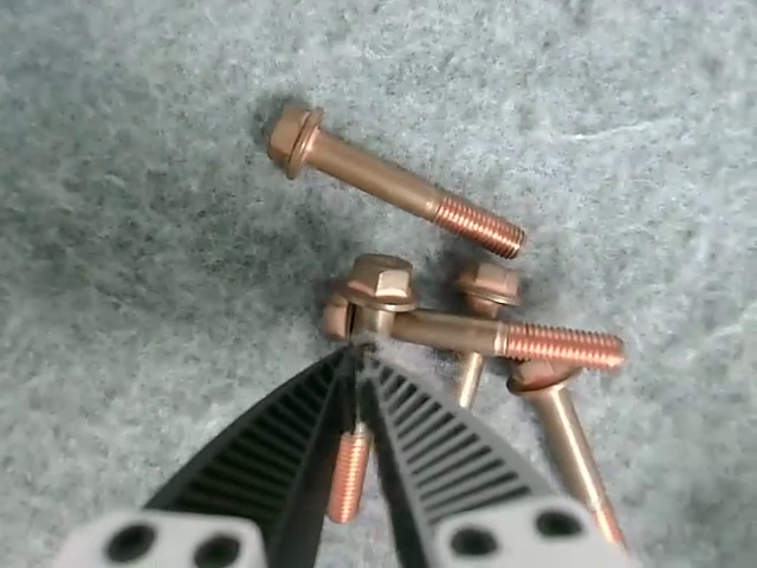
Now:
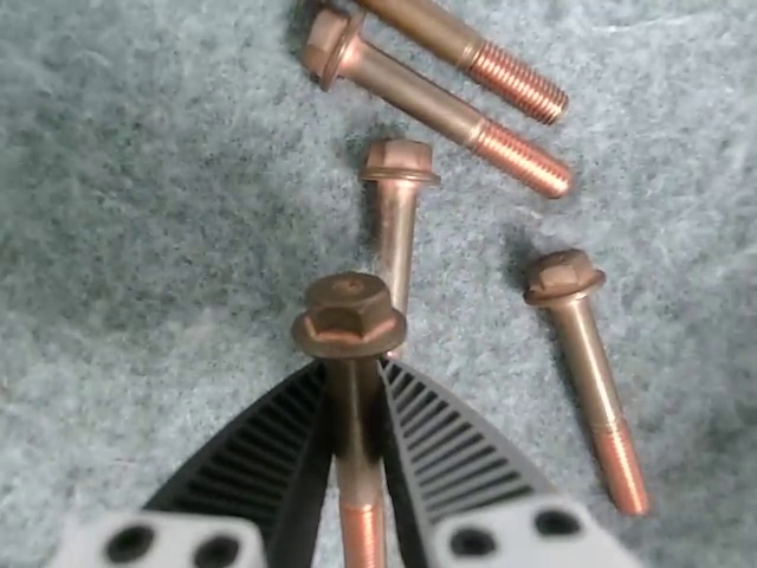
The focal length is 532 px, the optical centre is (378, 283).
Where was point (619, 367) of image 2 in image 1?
[601, 445]
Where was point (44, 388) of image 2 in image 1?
[64, 481]
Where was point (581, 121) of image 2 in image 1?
[555, 219]
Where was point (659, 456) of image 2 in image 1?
[643, 530]
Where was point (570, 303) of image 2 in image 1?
[550, 392]
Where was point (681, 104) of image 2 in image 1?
[647, 200]
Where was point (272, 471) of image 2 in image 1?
on the gripper
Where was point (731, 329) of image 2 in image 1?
[705, 406]
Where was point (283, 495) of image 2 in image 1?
on the gripper
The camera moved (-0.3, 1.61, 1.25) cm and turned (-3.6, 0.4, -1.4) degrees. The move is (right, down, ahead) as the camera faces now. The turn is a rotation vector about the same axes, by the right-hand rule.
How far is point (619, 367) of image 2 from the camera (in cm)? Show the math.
Match in image 1: (601, 445)
Lens distortion: small
With the camera's turn undone = (601, 445) rotated by (3.6, -0.4, 1.4) degrees = (589, 414)
Parallax in y = 414 − 367 = 47 px
Pixels from centre = 414 − 283 = 131 px
Depth = (focal length × move down − pixels from centre × move ahead) / parallax = (532 × 1.61 − 131 × 1.25) / 47 = (856.52 − 163.75) / 47 = 692.77 / 47 = 14.7 cm
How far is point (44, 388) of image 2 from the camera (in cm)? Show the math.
Match in image 1: (64, 481)
Lens distortion: small
With the camera's turn undone = (64, 481) rotated by (3.6, -0.4, 1.4) degrees = (61, 437)
Parallax in y = 437 − 388 = 49 px
Pixels from centre = 437 − 283 = 154 px
Depth = (focal length × move down − pixels from centre × move ahead) / parallax = (532 × 1.61 − 154 × 1.25) / 49 = (856.52 − 192.5) / 49 = 664.02 / 49 = 13.6 cm
